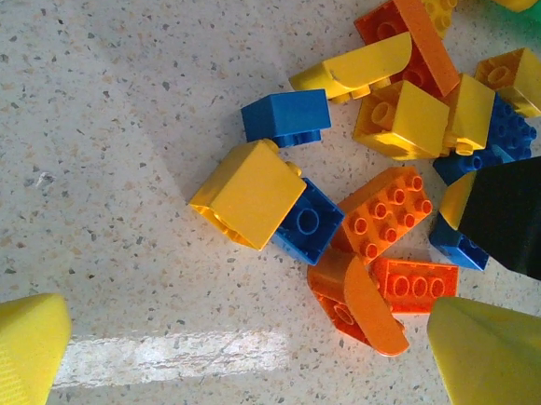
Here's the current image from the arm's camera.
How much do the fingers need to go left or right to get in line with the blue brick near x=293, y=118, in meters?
Probably 0.020 meters to the right.
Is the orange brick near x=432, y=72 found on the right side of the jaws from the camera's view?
yes
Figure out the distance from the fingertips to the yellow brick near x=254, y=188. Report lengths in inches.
Approximately 2.8 inches.
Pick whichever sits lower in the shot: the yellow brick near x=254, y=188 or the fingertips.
The fingertips are lower in the shot.
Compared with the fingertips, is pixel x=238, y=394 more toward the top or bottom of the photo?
Pixel x=238, y=394 is closer to the bottom edge than the fingertips.
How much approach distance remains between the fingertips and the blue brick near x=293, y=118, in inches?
That'd be 3.7 inches.
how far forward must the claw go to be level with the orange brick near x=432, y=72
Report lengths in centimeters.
14.4 centimeters.
